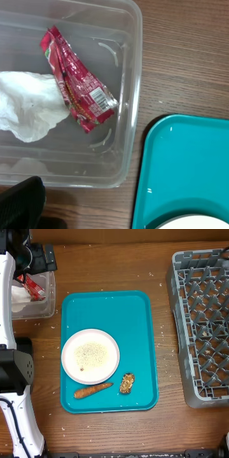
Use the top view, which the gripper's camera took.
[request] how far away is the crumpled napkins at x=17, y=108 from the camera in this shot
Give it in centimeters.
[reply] About 26.2 centimeters.
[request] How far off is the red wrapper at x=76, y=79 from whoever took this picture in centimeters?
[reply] About 27.9 centimeters.
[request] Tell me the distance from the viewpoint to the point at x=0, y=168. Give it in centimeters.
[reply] About 30.9 centimeters.
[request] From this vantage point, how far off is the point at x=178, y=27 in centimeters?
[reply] About 29.6 centimeters.
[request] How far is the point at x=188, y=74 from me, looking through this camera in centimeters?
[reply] About 30.0 centimeters.
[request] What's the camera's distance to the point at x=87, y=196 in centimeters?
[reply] About 31.0 centimeters.
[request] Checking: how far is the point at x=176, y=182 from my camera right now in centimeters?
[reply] About 30.5 centimeters.
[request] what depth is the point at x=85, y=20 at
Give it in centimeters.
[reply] About 28.3 centimeters.
